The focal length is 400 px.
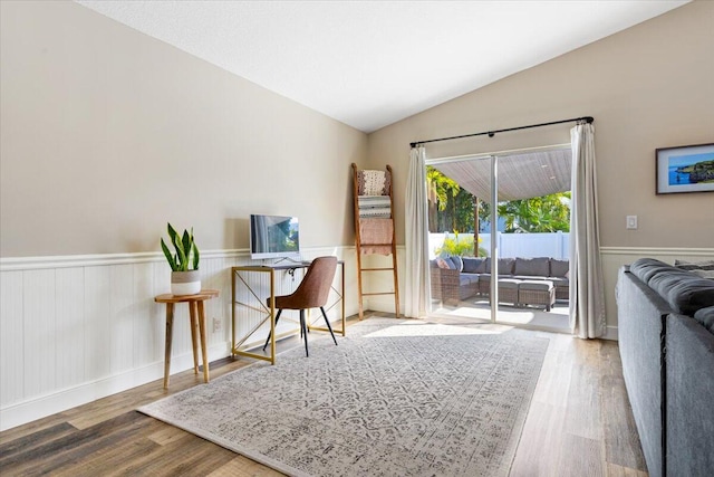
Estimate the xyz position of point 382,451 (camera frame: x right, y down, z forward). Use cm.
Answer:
(12, 99, 185)

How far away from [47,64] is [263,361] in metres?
2.42

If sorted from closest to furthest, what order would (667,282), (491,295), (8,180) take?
(667,282), (8,180), (491,295)

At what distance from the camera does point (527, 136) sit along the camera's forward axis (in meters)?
4.24

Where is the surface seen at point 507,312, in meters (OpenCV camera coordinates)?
(1.68, 0.82, 4.45)

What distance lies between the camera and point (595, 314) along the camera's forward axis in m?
3.81

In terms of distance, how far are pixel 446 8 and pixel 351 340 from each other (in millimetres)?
2914

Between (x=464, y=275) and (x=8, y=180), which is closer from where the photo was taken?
(x=8, y=180)

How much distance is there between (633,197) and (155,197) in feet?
13.5

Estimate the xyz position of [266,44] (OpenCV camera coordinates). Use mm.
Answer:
(-700, -1495, 3064)

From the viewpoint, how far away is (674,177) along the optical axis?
3539 mm

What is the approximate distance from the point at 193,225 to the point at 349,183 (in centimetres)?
233

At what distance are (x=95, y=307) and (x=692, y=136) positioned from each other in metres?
4.85

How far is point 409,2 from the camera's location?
2854mm

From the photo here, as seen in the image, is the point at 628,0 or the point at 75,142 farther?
the point at 628,0

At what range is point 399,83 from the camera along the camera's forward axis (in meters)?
4.07

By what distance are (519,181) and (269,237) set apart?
108 inches

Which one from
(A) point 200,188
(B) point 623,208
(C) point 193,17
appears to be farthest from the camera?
(B) point 623,208

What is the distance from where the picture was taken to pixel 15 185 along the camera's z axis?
7.00ft

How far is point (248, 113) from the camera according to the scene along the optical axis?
141 inches

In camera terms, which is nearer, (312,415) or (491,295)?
(312,415)

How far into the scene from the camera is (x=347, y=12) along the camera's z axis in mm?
2865

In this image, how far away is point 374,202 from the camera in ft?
16.2
